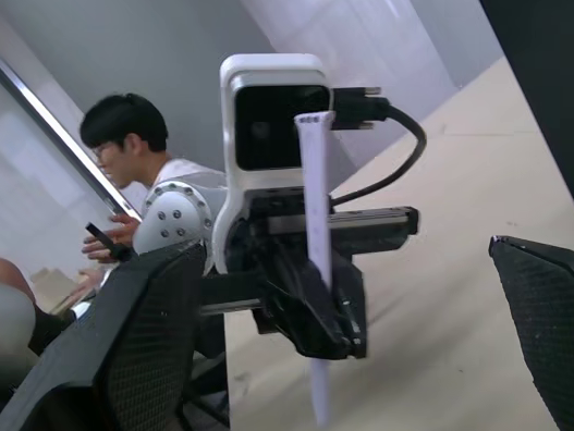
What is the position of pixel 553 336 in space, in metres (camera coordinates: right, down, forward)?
(0.050, 0.023, 0.076)

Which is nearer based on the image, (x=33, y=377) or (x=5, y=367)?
(x=33, y=377)

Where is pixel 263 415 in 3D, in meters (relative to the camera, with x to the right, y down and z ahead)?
(-0.019, 0.158, 0.337)

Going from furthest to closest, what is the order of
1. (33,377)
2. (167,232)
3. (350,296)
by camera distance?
(167,232)
(350,296)
(33,377)

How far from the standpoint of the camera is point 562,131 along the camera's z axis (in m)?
0.202

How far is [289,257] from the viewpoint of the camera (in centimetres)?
16.3

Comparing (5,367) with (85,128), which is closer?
(5,367)

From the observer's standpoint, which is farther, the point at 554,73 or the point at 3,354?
the point at 3,354

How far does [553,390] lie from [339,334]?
0.190 ft

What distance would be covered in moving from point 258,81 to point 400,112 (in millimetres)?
71

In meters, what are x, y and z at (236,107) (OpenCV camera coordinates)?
(-0.020, -0.043, 0.168)

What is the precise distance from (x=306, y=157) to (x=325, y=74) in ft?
0.144

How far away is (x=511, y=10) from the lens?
0.591 feet

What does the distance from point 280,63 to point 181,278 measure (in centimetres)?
11.0

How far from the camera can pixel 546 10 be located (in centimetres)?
18.0

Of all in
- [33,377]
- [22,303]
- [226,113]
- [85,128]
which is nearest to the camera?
[33,377]

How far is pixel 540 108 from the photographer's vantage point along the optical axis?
198mm

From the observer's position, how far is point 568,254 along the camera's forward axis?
7.7cm

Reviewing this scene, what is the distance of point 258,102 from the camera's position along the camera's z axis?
0.169 metres

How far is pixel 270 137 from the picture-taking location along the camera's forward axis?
6.95 inches

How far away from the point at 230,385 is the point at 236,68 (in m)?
0.327

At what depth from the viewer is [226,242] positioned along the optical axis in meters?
0.197

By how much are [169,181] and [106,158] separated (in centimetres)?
87.4
